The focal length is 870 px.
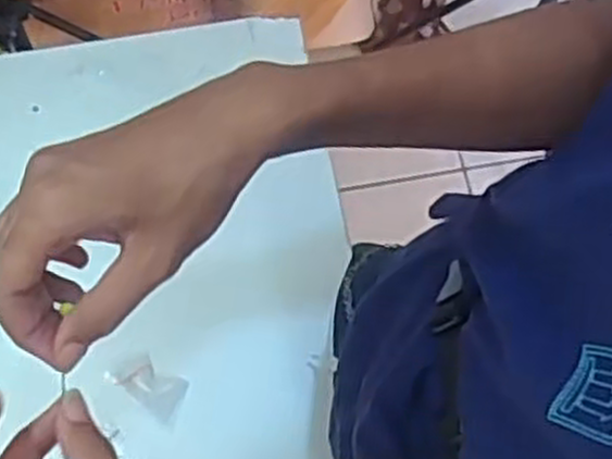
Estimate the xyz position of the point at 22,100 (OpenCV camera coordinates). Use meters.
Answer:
(-0.252, -0.115, 0.757)

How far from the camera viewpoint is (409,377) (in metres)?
0.490

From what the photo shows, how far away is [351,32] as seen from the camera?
149.5cm

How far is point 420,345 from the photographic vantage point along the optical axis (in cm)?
49.3

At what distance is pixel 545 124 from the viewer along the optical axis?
0.423 metres

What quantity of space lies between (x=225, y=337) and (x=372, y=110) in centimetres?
38.1

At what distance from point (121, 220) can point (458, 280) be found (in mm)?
208

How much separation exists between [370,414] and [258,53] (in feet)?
1.349

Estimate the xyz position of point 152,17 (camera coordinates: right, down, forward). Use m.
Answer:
(-0.251, -0.346, 1.393)

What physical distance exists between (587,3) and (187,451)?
1.448 feet

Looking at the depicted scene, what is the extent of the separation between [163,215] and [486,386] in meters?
0.177

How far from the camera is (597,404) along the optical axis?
0.345 m

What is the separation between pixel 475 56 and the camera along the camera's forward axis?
397mm

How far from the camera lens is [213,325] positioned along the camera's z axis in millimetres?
728

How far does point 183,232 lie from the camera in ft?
1.169

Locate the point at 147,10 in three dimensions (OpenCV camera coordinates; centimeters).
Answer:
(-25.6, -35.4, 137.2)

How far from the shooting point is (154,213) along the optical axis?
0.351 m
